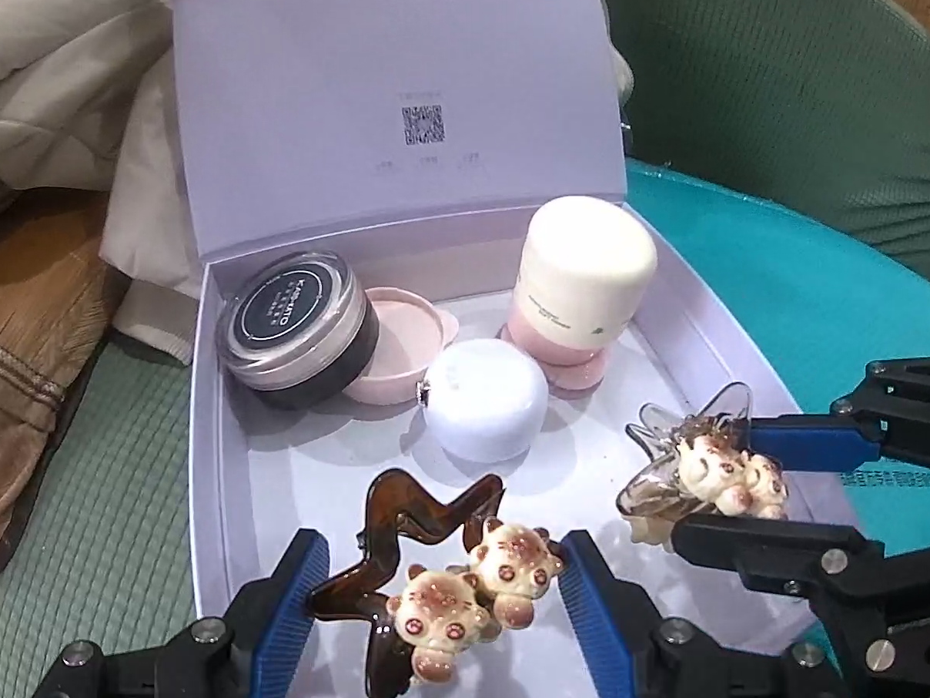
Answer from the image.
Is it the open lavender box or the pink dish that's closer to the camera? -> open lavender box
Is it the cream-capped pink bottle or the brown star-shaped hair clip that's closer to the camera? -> brown star-shaped hair clip
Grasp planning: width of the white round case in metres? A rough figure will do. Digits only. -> 0.05
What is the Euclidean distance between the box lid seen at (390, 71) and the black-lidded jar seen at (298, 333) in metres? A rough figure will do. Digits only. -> 0.15
